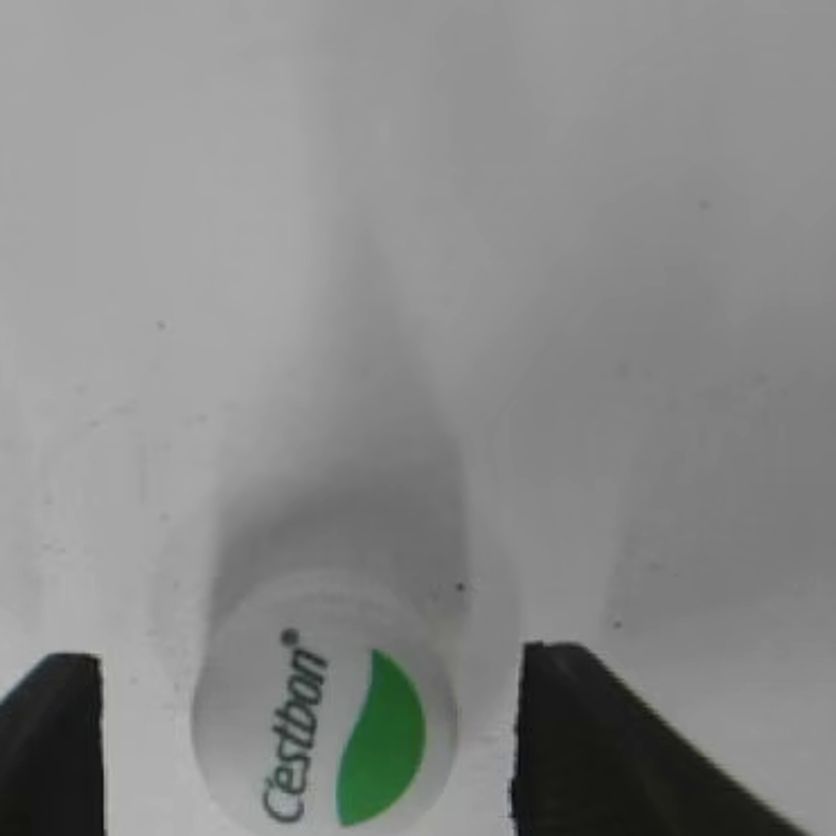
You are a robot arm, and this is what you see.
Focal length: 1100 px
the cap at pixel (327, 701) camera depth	12 cm
